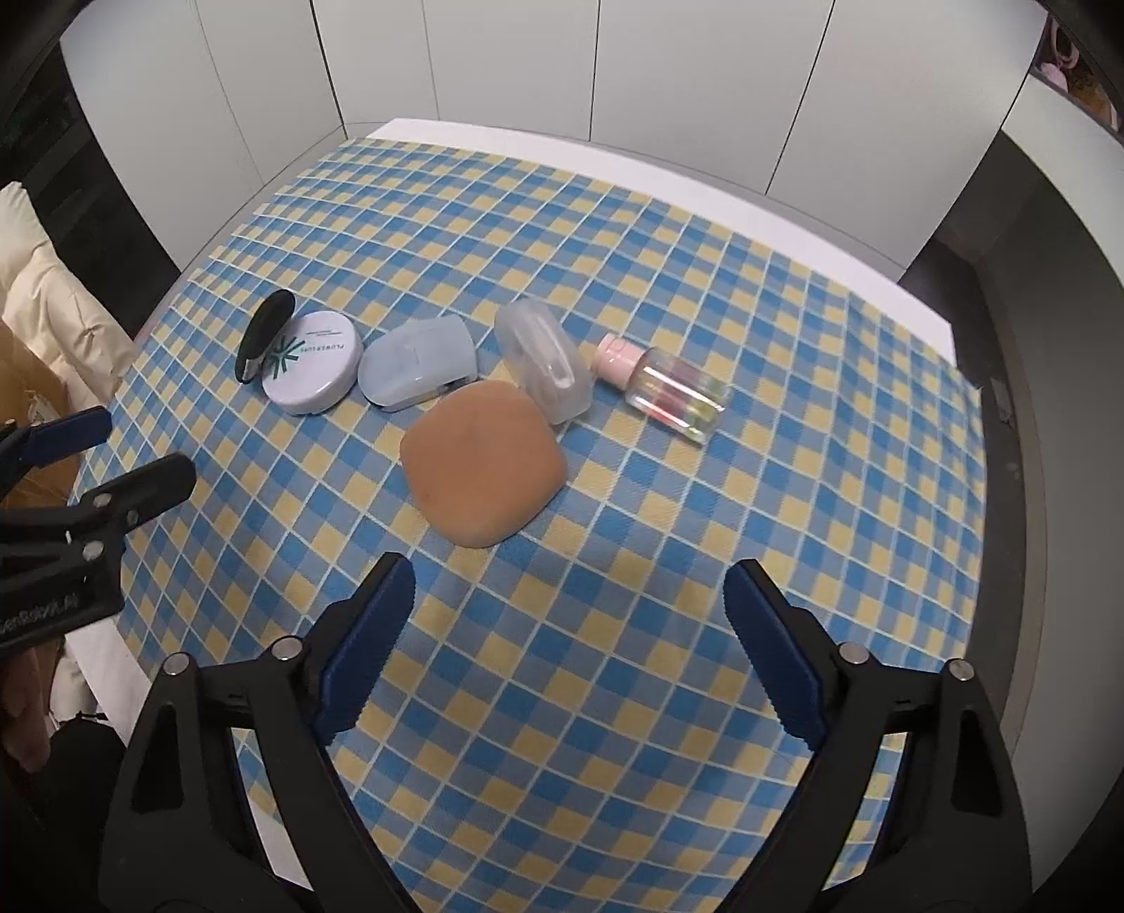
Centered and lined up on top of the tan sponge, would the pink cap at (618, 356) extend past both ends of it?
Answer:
No.
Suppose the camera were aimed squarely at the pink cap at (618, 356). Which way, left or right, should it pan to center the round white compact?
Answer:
Left.
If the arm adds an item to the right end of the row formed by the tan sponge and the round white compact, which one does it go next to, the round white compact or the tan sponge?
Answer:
The tan sponge.
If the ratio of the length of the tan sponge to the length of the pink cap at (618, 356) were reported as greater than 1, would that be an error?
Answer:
No.
